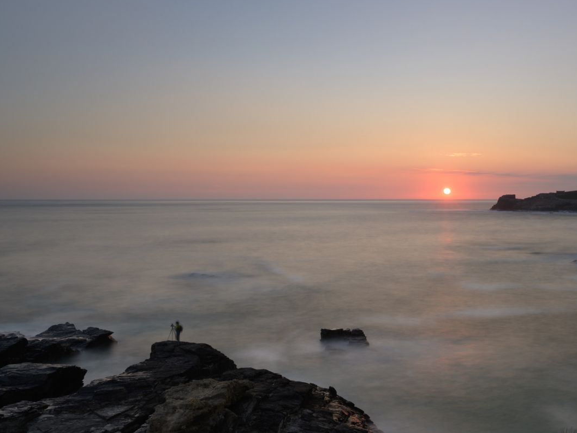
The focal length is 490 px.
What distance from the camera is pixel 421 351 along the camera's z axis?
24624 mm

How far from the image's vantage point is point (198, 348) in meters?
21.3

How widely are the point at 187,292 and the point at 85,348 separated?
647 inches

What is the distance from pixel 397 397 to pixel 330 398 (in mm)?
2958

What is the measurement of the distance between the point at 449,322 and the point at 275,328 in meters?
11.1

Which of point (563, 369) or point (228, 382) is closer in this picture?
point (228, 382)

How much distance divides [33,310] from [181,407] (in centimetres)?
2826

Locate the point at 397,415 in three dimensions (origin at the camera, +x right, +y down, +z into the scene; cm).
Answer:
(410, 749, 1768)

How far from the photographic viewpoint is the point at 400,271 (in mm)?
53325

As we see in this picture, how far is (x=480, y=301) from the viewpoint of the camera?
120 ft

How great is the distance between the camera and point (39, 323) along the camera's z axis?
3407 centimetres

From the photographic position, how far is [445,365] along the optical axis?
2218cm

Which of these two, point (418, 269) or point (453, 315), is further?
point (418, 269)

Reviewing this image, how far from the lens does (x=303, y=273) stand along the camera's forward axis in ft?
175

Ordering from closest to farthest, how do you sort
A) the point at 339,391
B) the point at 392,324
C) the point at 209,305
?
the point at 339,391
the point at 392,324
the point at 209,305

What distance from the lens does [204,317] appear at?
34.4 m

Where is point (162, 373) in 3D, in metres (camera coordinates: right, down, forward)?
(-4.52, 5.89, 18.97)

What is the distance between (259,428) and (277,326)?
52.5 ft

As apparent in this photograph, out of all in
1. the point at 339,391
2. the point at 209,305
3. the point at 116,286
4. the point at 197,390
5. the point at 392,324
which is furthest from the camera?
the point at 116,286

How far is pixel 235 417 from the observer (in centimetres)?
1484

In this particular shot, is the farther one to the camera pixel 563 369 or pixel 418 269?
pixel 418 269

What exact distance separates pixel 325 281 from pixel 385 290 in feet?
23.8

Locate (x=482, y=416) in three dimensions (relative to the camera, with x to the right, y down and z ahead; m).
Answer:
(7.02, 7.29, 16.64)
